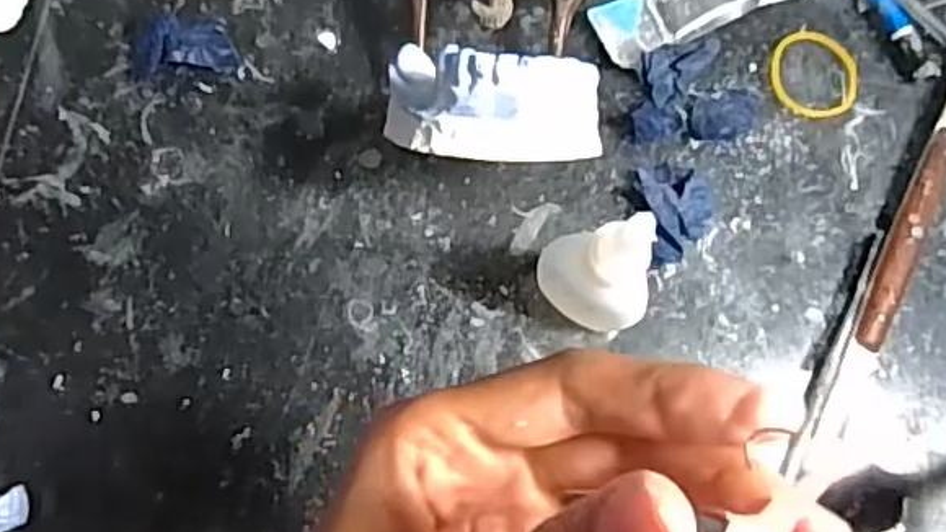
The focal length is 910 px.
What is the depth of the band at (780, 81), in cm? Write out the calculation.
Edges: (813, 30), (813, 121)
Actual size ≈ 3.2 cm
Size in pixels = 121 − 30 = 91 px
Distance from the camera = focal length × actual size / size in pixels = 910 × 3.2 / 91 = 32.0 cm
